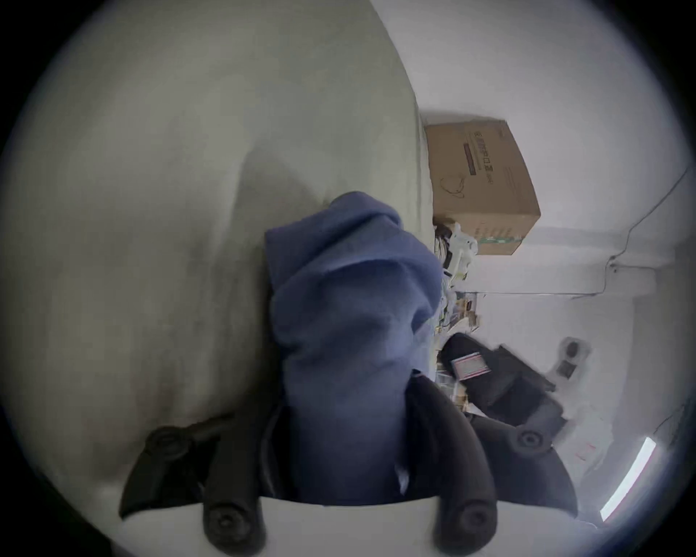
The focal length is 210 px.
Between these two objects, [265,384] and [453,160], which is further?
[453,160]

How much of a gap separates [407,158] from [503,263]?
334.7 cm

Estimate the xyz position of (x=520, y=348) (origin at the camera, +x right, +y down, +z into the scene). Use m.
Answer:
(2.652, 1.067, 2.341)

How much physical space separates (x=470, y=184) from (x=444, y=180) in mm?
120

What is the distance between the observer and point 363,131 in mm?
146

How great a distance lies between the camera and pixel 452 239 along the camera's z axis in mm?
764

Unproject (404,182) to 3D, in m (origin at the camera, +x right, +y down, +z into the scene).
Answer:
(0.082, -0.143, 0.274)

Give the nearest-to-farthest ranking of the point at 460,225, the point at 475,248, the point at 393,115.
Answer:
1. the point at 393,115
2. the point at 475,248
3. the point at 460,225

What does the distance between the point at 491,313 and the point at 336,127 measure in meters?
3.444

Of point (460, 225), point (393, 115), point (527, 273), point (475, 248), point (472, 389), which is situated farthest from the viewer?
point (527, 273)

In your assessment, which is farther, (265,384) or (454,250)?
(454,250)

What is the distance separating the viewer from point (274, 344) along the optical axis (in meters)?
0.082

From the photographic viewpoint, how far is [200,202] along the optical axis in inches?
1.94

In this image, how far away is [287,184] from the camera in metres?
0.081

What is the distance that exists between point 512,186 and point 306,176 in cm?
98.7

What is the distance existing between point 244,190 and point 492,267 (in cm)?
356.0

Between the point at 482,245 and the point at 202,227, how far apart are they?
4.040 ft

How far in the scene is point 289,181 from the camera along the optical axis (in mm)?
82

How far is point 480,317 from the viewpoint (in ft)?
8.971

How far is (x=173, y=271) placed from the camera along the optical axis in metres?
0.043

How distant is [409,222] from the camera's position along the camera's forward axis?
29.3cm

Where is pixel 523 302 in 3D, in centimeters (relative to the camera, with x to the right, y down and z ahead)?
(273.7, 35.4, 245.4)

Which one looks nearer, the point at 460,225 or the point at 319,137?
the point at 319,137
